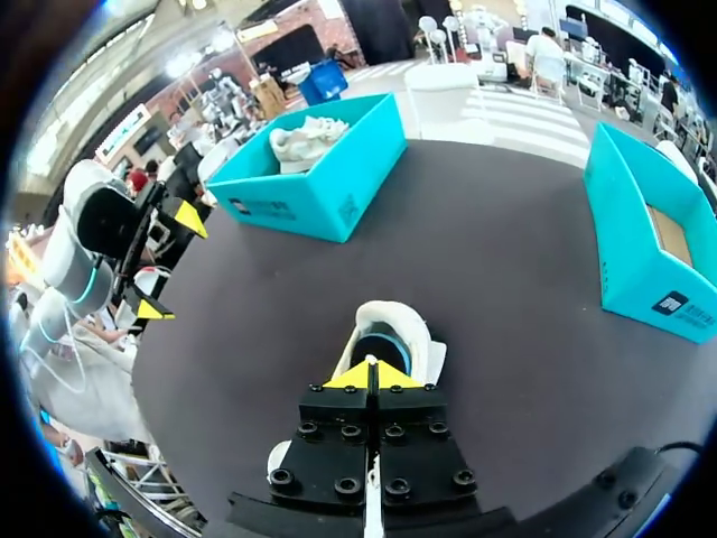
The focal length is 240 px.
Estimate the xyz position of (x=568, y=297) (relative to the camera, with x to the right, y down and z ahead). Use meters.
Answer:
(0.257, 0.029, 0.233)

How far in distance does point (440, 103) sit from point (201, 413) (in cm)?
311.9

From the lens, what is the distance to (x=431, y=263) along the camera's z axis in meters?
0.319

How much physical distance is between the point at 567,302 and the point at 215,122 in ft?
17.898

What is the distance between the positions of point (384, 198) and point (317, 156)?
20.2 cm

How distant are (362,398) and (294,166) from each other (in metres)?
0.583

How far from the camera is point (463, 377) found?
9.27 inches

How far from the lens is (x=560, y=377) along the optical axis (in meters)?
0.194

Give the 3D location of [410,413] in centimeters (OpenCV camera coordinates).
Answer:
(1.3, 4.7, 7.1)

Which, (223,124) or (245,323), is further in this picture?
(223,124)

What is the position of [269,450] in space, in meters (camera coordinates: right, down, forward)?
(-0.147, 0.245, 0.240)

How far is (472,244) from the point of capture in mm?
315

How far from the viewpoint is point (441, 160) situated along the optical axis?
426 mm

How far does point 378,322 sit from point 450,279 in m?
0.150

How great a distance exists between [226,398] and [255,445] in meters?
0.098

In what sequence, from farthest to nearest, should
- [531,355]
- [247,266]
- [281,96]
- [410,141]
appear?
[281,96]
[410,141]
[247,266]
[531,355]

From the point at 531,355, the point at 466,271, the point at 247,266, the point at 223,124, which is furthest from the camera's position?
the point at 223,124

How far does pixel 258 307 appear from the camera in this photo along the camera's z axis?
369 millimetres

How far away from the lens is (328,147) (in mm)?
458

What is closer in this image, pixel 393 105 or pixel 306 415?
pixel 306 415

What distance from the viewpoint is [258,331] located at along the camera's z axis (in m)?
0.345

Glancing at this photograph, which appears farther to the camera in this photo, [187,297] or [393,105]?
[187,297]

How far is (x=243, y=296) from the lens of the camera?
0.393m
